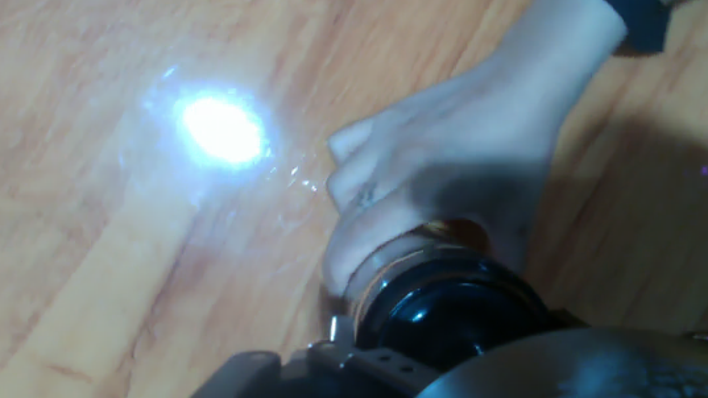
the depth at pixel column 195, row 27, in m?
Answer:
0.286
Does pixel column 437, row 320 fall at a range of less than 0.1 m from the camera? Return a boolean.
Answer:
false
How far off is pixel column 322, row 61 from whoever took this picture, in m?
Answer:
0.291
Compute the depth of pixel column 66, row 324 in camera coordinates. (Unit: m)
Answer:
0.290
